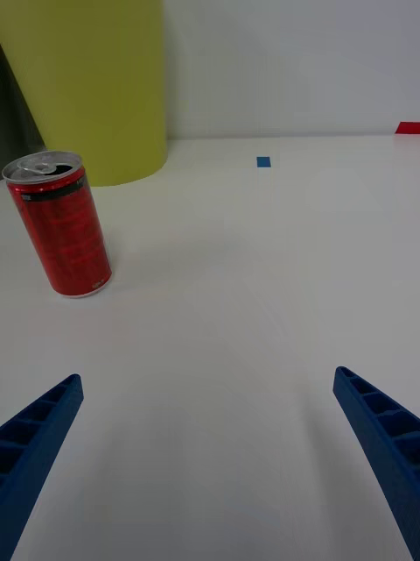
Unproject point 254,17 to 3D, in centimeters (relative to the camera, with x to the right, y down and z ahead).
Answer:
(6.5, -36.2, 46.4)

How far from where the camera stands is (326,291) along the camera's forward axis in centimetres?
27.9

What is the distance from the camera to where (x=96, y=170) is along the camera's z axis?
0.428m

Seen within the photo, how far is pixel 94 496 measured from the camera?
170 mm

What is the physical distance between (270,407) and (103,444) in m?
0.098

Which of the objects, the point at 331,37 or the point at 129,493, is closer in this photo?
the point at 129,493

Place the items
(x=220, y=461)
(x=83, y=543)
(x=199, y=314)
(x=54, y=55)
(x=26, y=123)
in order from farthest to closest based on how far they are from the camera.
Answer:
(x=26, y=123)
(x=54, y=55)
(x=199, y=314)
(x=220, y=461)
(x=83, y=543)

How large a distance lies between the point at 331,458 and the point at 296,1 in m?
0.543

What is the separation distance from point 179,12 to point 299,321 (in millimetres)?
459

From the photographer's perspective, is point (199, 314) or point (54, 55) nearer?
point (199, 314)

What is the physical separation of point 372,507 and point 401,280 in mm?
185

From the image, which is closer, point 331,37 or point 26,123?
point 331,37

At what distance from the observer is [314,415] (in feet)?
0.653

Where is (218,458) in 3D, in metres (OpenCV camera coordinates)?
(0.006, 0.093, 0.183)

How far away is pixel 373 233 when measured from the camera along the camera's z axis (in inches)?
13.41

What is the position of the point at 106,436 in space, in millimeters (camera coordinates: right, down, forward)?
(-57, 87, 194)

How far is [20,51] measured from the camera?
0.345m

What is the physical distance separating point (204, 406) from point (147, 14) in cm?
39.0

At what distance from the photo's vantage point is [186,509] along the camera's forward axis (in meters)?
0.165

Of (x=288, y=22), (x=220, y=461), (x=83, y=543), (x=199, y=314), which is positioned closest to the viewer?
(x=83, y=543)

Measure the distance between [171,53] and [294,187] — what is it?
0.276m

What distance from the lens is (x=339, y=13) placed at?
458 mm

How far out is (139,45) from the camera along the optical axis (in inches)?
14.31
